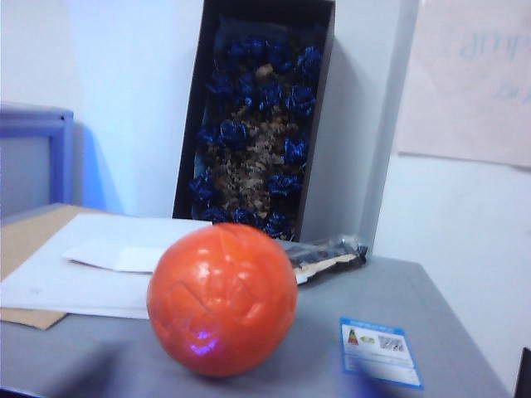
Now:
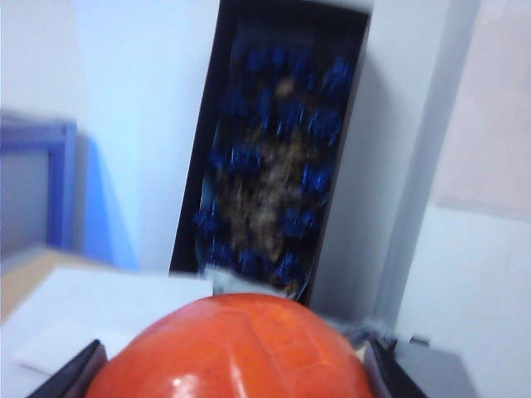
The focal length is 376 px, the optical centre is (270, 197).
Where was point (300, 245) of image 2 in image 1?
[285, 204]
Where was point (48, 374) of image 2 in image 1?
[95, 266]
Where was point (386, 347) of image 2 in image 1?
[358, 255]
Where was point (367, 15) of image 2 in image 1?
[331, 2]
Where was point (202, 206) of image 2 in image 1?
[195, 175]
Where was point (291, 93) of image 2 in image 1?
[270, 73]
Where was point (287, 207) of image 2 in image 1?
[272, 171]
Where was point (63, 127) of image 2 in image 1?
[62, 114]
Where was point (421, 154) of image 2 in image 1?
[385, 120]
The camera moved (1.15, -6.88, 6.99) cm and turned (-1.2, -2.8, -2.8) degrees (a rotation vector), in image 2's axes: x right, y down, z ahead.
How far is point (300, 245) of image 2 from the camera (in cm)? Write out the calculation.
In image 1: (285, 204)
Lens distortion: small
Without the rotation = (285, 204) rotated by (1.2, 2.8, 2.8) degrees = (303, 197)
Shift in y = 197 - 245 = -48 px
Pixels from centre = 197 - 197 = 0 px
Depth = (focal length * move down - pixels from centre * move ahead) / shift = (376 * (-6.88) - 0 * 6.99) / (-48) = (-2586.88 - 0) / (-48) = -2586.88 / (-48) = 53.9 cm
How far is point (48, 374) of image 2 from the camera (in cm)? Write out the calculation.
In image 1: (95, 266)
Lens distortion: small
Without the rotation = (95, 266) rotated by (1.2, 2.8, 2.8) degrees = (115, 249)
Shift in y = 249 - 374 = -125 px
Pixels from centre = 249 - 197 = 52 px
Depth = (focal length * move down - pixels from centre * move ahead) / shift = (376 * (-6.88) - 52 * 6.99) / (-125) = (-2586.88 - 363.48) / (-125) = -2950.36 / (-125) = 23.6 cm
